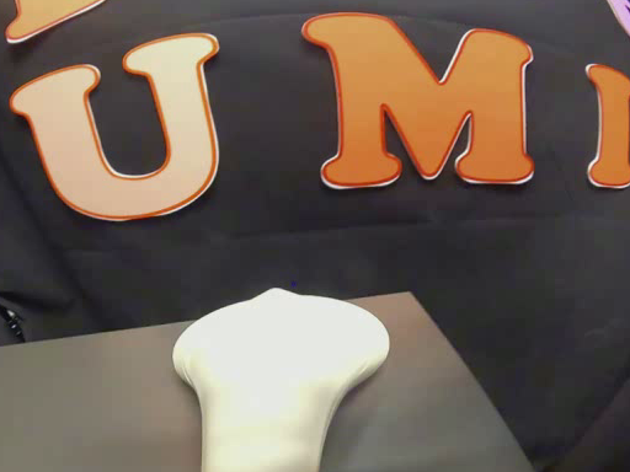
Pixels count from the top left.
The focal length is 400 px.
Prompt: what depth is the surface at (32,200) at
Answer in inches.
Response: Roughly 24.8 inches.

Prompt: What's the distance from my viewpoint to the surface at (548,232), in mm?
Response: Somewhere near 684 millimetres.

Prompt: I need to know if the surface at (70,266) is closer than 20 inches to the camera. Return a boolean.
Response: False

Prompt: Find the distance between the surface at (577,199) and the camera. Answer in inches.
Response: 26.1 inches from the camera.

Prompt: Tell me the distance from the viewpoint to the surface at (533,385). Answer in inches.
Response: Maybe 29.8 inches.

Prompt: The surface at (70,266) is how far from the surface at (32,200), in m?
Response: About 0.175 metres apart.

